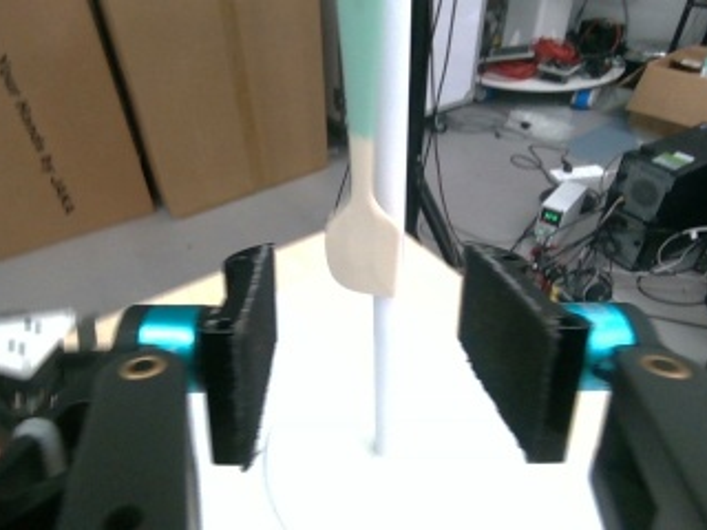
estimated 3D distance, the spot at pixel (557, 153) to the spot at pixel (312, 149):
113cm
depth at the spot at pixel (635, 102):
236cm
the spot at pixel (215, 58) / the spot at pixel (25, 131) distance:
68cm
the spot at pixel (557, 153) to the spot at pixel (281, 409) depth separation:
180cm
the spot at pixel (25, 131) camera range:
150cm
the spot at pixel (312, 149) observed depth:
211cm
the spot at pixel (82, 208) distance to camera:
175cm
